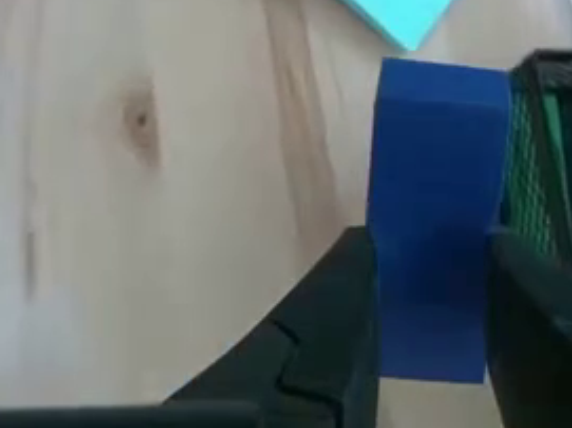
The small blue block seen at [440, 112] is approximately 18 millimeters in width.
